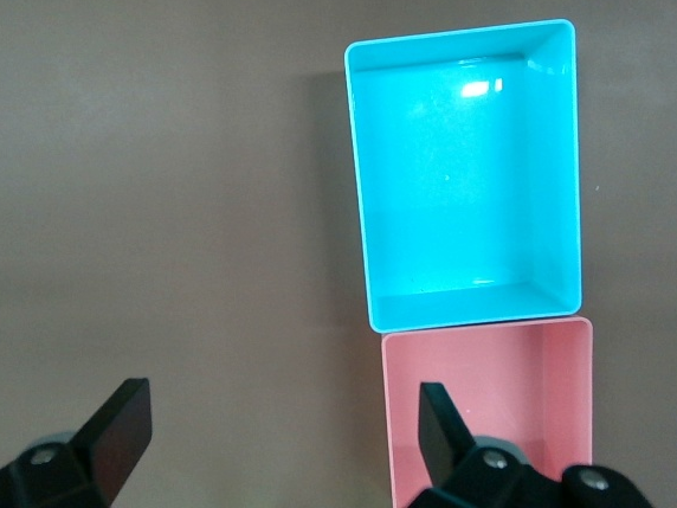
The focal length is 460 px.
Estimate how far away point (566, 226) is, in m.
0.515
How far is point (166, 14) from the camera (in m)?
0.572
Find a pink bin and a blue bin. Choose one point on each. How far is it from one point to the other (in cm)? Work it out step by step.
Pink bin: pixel (517, 378), depth ≈ 62.8 cm
Blue bin: pixel (464, 114), depth ≈ 58.1 cm
Difference in the image plane ≈ 36.3 cm
Depth difference = 62.8 − 58.1 = 4.7 cm
Straight-line distance = √(difference in the image plane² + depth difference²) = √(36.3² + 4.7²) = 36.6 cm
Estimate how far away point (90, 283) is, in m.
0.624
